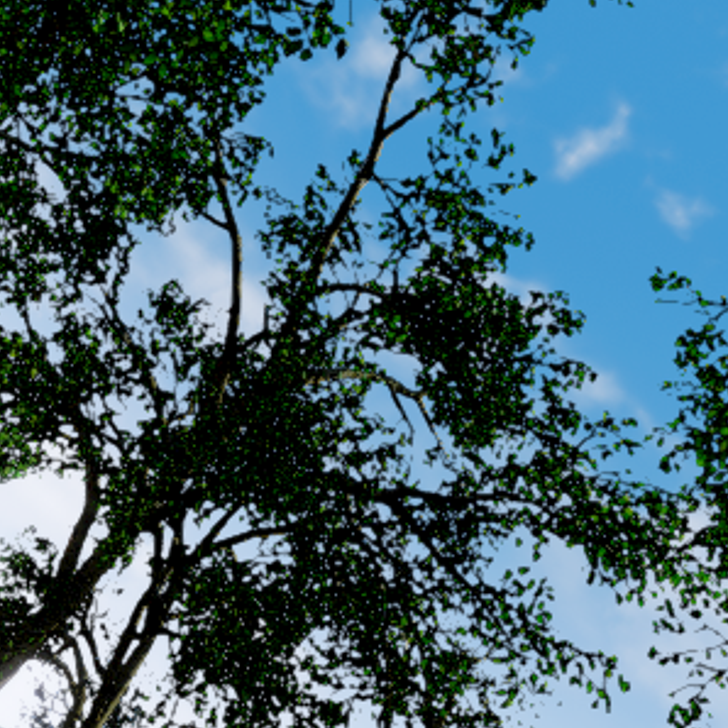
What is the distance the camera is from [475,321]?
24.2 metres

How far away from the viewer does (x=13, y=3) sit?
7.50 meters

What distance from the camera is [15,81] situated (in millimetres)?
7829

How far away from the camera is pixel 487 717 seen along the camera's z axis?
32.2 meters

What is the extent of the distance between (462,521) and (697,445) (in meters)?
13.4

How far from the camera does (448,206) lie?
16641 millimetres

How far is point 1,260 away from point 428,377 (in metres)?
16.1

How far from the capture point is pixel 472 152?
18582 millimetres

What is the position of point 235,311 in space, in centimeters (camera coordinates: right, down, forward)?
(-415, -195, 2568)

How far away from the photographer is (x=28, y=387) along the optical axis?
19.2m

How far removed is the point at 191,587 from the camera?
22.4m

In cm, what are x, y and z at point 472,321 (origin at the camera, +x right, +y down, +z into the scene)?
(344, -158, 2476)

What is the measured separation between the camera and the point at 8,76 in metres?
7.98

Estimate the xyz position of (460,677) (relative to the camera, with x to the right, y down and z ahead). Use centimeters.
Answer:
(227, 692, 2003)
